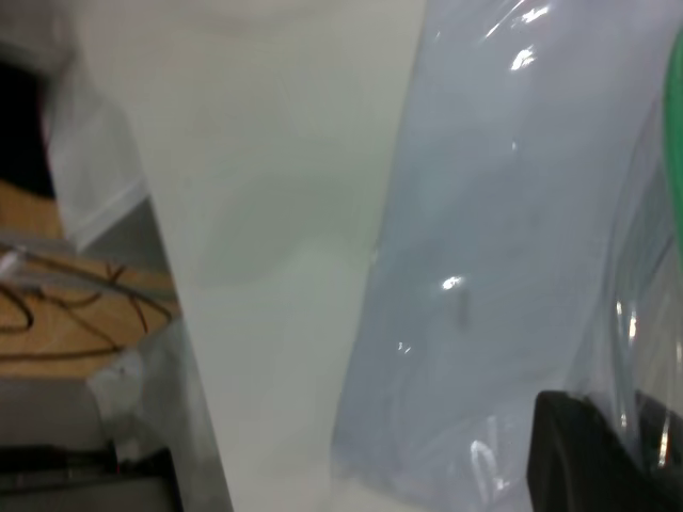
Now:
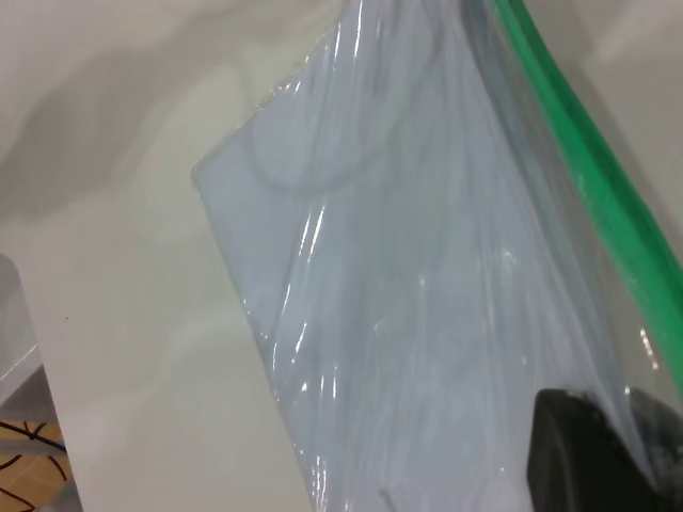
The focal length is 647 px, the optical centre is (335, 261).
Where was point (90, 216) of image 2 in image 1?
[211, 64]
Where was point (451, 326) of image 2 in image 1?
out of view
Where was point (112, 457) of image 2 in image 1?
[231, 342]
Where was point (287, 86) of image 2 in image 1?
out of view
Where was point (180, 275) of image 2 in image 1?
[321, 150]
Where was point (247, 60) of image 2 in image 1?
out of view
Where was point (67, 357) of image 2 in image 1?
[182, 226]
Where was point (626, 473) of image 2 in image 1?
on the gripper
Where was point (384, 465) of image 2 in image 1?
hidden
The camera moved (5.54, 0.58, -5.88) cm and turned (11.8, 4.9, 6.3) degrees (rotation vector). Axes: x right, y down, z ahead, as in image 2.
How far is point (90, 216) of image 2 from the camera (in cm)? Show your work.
In image 1: (211, 64)
Lens distortion: small
Without the rotation = (211, 64) rotated by (-11.8, -4.9, -6.3) degrees = (145, 217)
Parallax in x = 145 - 90 = 55 px
Pixels from centre = 145 - 335 = -190 px
Depth = (focal length * move right - pixels from centre * move ahead) / parallax = (647 * 5.54 - (-190) * (-5.88)) / 55 = (3584.38 - 1117.2) / 55 = 2467.18 / 55 = 44.9 cm
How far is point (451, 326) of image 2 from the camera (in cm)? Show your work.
In image 1: out of view, so can't triangulate
Depth by eye ≈ 29.3 cm
